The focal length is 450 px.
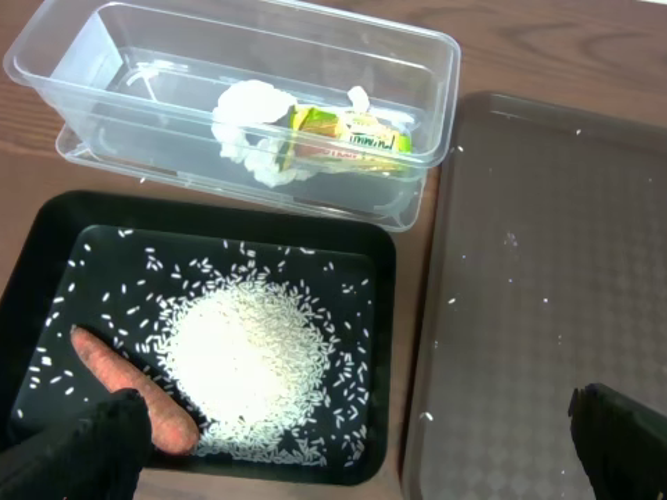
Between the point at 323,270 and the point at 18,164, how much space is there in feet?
0.955

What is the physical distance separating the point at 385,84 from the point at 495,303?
224 millimetres

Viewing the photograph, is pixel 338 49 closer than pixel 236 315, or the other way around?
pixel 236 315

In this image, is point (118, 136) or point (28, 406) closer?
point (28, 406)

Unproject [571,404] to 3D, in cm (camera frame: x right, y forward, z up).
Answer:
(18.5, 33.9, -12.1)

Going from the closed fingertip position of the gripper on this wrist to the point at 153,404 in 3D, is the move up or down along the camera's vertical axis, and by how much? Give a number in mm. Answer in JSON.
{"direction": "down", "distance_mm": 70}

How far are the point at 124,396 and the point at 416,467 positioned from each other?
0.920 feet

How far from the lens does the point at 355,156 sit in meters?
0.320

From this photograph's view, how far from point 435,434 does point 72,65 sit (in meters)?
0.416

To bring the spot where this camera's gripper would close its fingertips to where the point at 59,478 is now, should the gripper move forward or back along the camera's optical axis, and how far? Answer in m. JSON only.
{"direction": "back", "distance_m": 0.025}

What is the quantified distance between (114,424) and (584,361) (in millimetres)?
369

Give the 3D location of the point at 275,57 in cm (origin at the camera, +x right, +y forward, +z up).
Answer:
(-5.4, 42.7, 18.1)

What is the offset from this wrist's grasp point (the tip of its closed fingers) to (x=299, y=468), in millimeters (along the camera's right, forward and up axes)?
(-28, 220, -119)

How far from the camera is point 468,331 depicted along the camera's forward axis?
361 millimetres

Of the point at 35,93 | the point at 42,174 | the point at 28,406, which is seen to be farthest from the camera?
the point at 35,93

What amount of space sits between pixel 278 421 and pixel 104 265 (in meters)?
0.188

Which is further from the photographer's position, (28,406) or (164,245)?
(164,245)

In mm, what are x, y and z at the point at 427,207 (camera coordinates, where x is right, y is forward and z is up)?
(86, 411, 39)

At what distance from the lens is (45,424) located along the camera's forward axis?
1.058 ft

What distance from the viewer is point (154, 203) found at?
0.367 metres

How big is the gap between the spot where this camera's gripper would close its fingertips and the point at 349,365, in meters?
0.258

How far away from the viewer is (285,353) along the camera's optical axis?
1.146ft

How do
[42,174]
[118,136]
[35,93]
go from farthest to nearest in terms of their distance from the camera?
1. [35,93]
2. [42,174]
3. [118,136]

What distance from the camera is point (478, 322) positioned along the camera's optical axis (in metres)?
0.365

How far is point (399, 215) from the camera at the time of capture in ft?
1.310

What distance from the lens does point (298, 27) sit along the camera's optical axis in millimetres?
387

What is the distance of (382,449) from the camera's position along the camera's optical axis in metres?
0.299
